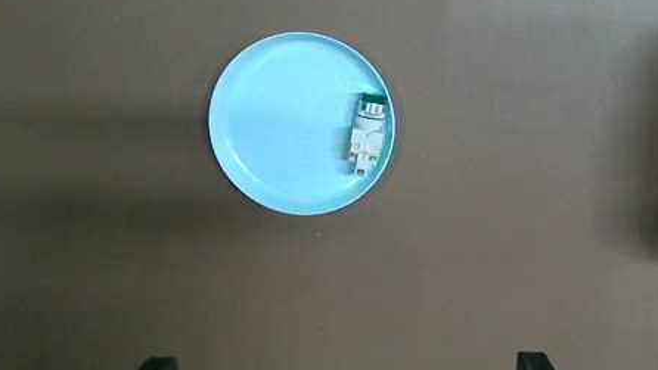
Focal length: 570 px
Before I do anything, I need to know how wide the round blue plate is. Give it in metres.
Answer: 0.186 m
